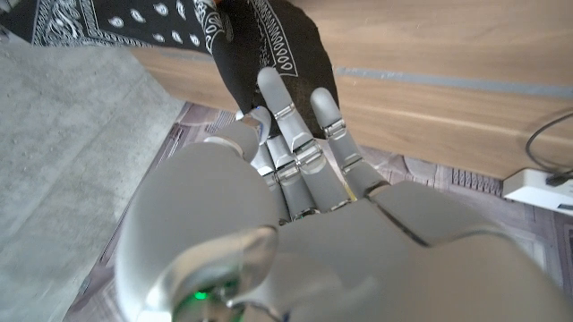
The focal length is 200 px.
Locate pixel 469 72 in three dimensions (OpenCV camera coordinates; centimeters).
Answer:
(32.5, -15.1, 34.6)

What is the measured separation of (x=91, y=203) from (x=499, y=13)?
1288mm

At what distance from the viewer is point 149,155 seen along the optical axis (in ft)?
3.296

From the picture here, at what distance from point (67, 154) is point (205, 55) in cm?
62.9

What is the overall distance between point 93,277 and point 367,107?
1133 millimetres

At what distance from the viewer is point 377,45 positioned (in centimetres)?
37.7

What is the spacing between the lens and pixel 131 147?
92.0 cm

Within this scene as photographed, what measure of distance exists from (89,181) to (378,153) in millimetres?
1112

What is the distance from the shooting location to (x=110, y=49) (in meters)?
0.770

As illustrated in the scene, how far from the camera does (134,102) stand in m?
0.886

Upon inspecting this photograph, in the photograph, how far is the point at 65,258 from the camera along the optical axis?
2.665ft

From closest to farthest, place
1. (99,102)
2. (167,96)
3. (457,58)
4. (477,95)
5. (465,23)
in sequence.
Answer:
(465,23), (457,58), (477,95), (99,102), (167,96)

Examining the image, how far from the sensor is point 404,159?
60.0cm

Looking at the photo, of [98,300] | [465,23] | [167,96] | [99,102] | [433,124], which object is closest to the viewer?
[465,23]

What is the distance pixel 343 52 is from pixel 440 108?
0.237m

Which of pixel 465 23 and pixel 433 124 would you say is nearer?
pixel 465 23

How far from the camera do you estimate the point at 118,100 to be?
83.2 cm

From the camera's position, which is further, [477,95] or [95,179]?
[95,179]

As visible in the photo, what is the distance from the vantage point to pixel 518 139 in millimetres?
407

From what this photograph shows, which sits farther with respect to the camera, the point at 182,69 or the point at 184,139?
the point at 184,139

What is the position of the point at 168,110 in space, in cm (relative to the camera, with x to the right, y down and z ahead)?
(-58.8, -26.5, 103.0)

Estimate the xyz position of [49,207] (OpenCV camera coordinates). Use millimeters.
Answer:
(-855, 138, 732)

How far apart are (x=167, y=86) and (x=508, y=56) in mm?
1111
